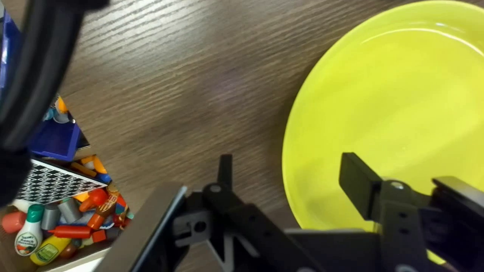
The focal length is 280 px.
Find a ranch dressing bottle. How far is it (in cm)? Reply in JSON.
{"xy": [29, 236], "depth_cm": 74.5}
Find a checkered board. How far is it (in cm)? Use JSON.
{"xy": [53, 183], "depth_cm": 66.6}
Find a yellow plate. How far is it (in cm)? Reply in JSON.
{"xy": [388, 106], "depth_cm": 19.3}
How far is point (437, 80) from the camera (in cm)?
19.2
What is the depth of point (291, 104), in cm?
18.9
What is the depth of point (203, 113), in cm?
18.5
